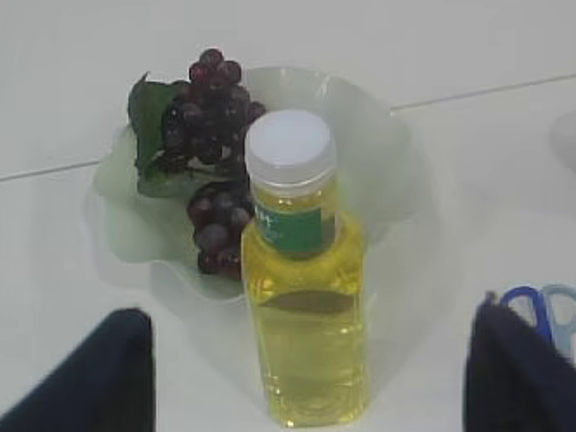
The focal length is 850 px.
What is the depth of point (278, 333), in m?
0.432
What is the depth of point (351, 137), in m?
0.618
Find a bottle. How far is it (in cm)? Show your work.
Location: (302, 245)
Edge pixels: (244, 269), (362, 265)
Size in the image = √((362 − 244)² + (269 − 265)²) = 118 px
Physical size ≈ 5.7 cm
Depth = focal length × physical size ÷ size in the image = 850 × 5.7 ÷ 118 = 41.1 cm
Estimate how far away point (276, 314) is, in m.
0.420
